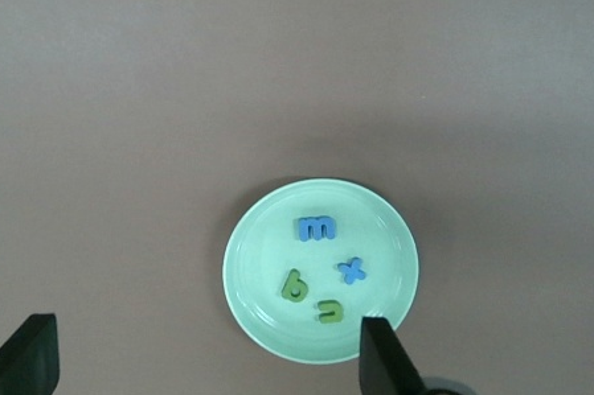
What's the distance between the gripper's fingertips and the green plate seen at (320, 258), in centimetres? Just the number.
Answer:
39.7
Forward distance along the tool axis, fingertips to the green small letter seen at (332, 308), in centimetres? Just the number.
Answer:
37.3
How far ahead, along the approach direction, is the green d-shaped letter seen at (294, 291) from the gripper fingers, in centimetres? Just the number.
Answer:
37.6
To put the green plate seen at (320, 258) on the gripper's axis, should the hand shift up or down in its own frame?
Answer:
down
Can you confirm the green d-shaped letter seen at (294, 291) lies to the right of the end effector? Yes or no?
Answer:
Yes
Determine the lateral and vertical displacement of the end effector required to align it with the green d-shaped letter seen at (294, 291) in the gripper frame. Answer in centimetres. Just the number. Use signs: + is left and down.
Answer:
[-6.7, 12.0]
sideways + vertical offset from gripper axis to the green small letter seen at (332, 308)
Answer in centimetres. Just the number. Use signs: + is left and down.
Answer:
[-10.8, 13.8]
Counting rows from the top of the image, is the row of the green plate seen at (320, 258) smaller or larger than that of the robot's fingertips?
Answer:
Smaller
